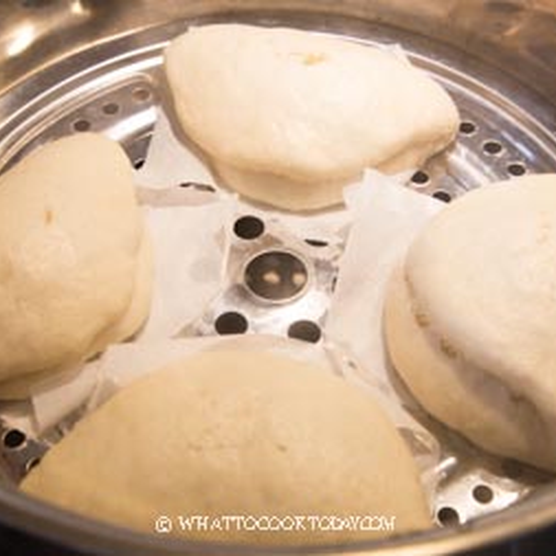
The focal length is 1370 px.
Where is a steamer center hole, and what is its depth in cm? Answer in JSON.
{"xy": [275, 275], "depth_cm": 41.5}
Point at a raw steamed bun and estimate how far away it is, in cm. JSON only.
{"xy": [238, 453], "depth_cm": 34.6}
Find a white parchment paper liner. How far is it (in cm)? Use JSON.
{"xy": [172, 271], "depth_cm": 40.7}
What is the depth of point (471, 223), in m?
0.385
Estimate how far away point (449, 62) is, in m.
0.478
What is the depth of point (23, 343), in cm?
37.4
